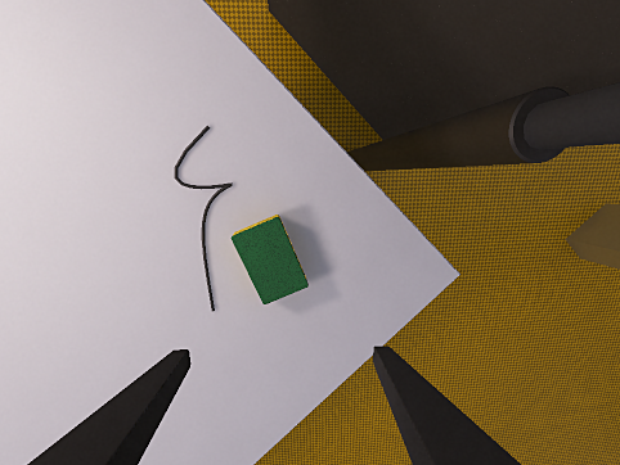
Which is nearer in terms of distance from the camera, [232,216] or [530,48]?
[232,216]

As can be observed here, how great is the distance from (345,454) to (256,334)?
1651 mm

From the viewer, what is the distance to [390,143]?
0.80 meters

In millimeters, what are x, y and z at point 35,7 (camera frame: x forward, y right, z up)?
(329, -297, 241)

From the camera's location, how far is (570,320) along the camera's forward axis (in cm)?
161.3

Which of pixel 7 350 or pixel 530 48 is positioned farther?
pixel 530 48

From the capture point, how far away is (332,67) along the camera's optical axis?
114.6cm

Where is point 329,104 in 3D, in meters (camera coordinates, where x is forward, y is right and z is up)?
(1.274, 0.076, 0.516)

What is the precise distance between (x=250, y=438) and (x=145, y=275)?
0.31 meters

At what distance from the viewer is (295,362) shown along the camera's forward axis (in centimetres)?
44.3

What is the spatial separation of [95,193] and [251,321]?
0.859ft

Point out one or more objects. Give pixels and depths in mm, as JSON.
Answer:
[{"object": "sponge", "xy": [270, 260], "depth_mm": 376}]

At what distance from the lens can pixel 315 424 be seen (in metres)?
1.55

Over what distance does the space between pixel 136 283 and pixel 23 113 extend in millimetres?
233

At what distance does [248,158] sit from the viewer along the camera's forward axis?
38.3 centimetres

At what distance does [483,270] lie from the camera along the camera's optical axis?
149.8 centimetres

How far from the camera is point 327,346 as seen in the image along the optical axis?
1.456ft
